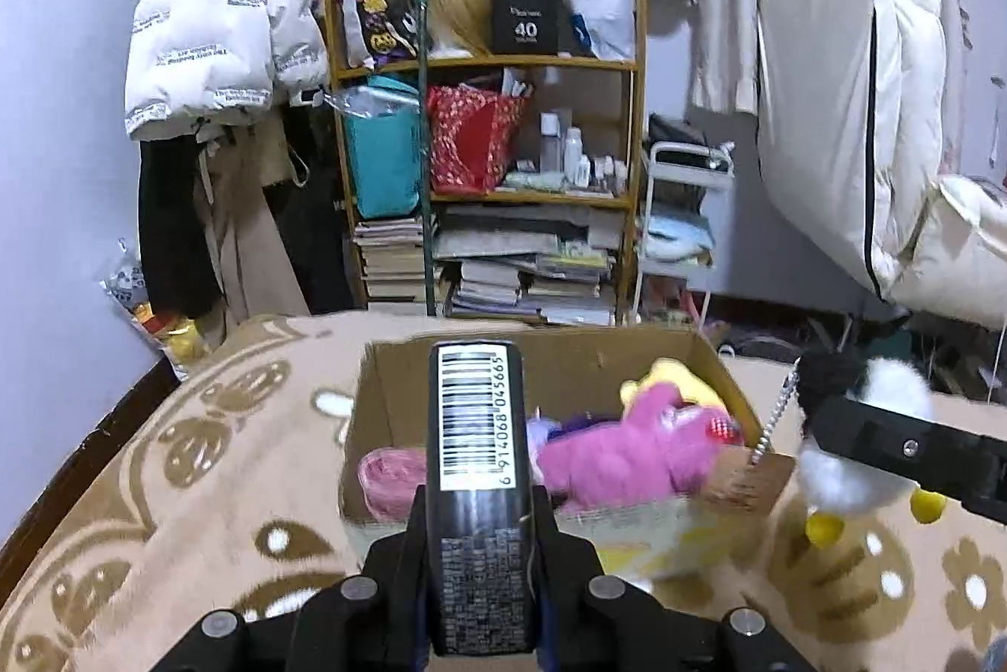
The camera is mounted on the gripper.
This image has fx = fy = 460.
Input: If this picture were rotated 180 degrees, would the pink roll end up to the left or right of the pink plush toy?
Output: right
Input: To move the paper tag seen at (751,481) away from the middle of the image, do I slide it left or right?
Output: right
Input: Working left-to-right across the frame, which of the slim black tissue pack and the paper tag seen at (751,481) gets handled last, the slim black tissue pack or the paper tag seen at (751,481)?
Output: the paper tag
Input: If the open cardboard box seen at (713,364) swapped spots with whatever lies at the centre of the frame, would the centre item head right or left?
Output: right
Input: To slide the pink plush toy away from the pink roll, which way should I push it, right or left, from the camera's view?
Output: right
